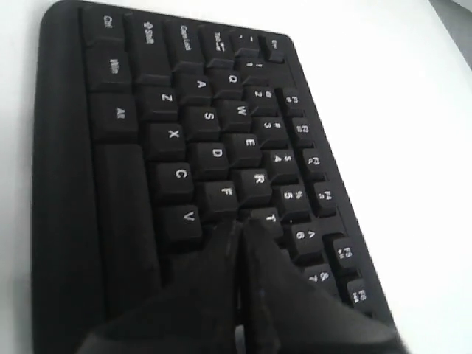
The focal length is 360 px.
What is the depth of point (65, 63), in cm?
15.6
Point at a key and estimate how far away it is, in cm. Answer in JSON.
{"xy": [113, 119], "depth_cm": 15.0}
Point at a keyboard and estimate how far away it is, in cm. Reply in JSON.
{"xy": [178, 125], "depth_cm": 16.2}
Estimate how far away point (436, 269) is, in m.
0.233
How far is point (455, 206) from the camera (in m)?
0.272
